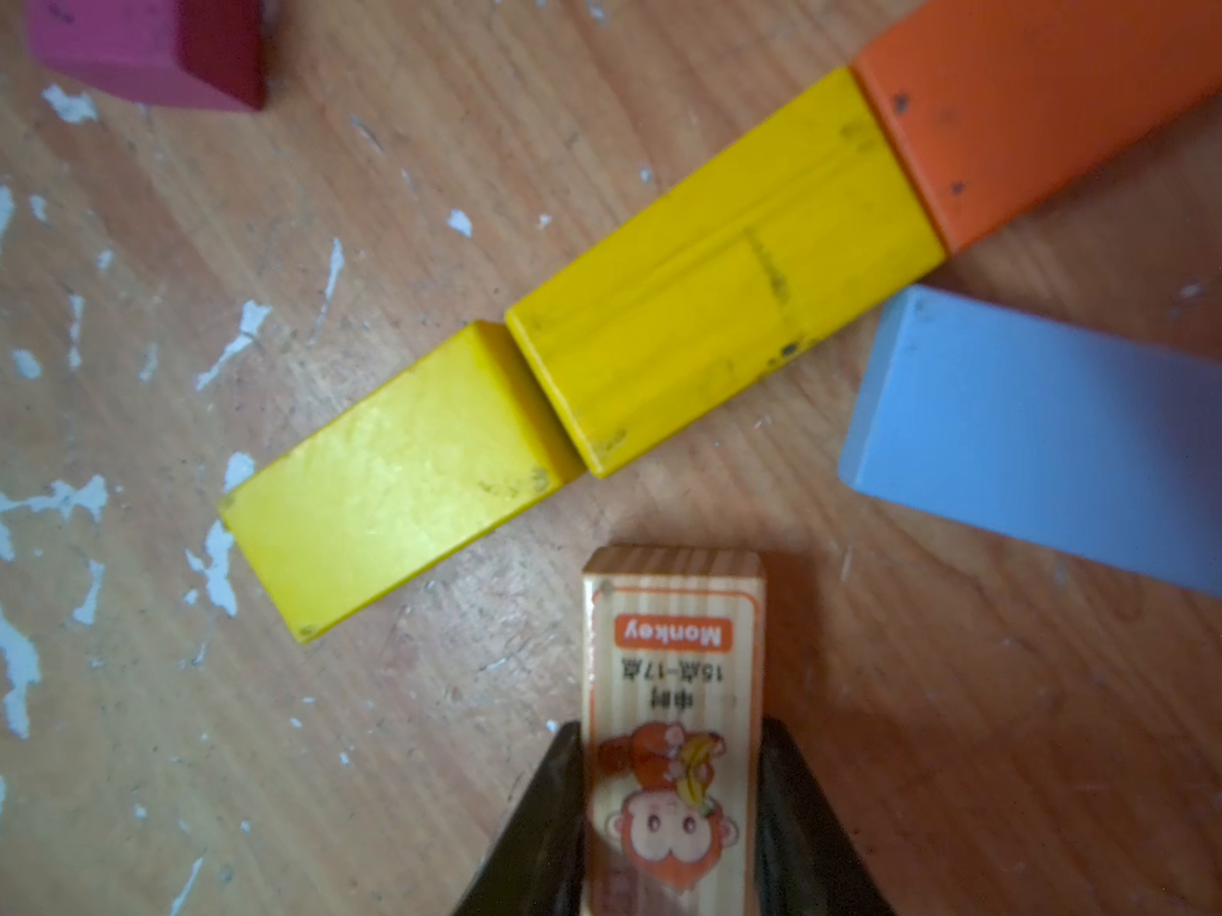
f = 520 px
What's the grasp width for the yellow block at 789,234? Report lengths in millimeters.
29 mm.
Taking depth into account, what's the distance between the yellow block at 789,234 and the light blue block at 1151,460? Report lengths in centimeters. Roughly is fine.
6 cm.
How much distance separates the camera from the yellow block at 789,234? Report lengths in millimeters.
75 mm.
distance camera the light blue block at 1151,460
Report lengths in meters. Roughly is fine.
0.07 m.
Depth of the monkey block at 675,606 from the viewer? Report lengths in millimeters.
81 mm.
